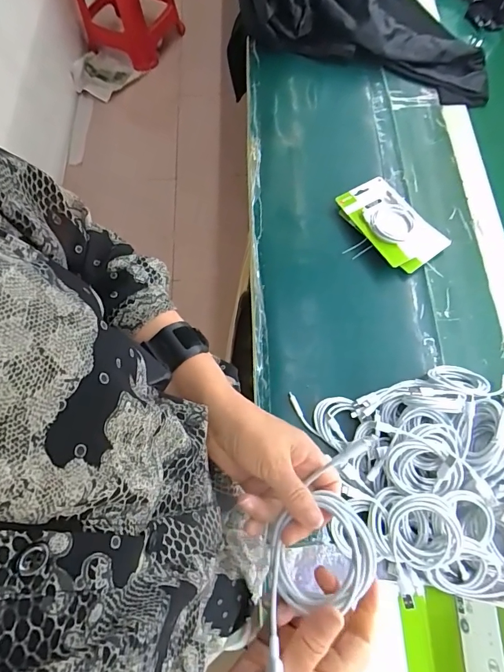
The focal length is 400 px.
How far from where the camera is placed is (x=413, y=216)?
0.69 meters

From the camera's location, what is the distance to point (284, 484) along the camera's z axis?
11.99 inches

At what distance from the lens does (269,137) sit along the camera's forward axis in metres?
0.84

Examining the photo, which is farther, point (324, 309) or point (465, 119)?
point (465, 119)

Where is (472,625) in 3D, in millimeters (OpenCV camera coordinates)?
(267, 350, 488)

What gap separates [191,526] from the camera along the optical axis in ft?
0.85

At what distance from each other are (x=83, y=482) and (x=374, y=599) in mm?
250

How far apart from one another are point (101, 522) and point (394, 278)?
0.62 metres

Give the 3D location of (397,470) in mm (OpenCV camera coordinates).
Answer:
(191, 176, 528)

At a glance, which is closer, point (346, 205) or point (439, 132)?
point (346, 205)

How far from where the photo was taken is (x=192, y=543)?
25.5cm

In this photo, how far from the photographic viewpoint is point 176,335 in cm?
34.2

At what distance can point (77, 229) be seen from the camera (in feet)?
1.06

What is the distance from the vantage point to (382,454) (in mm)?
549

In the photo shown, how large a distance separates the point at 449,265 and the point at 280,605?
1.983 ft

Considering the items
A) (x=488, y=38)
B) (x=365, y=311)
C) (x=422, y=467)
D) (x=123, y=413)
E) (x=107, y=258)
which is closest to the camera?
(x=123, y=413)

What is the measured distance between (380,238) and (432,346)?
0.20m

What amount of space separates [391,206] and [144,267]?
512 millimetres

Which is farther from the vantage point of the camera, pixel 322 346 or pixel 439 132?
pixel 439 132

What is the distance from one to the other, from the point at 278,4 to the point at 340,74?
18.5cm

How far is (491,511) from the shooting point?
0.50 m

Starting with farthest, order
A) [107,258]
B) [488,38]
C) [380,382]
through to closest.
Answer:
[488,38]
[380,382]
[107,258]

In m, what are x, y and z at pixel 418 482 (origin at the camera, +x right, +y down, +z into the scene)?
(0.218, 0.192, 0.527)
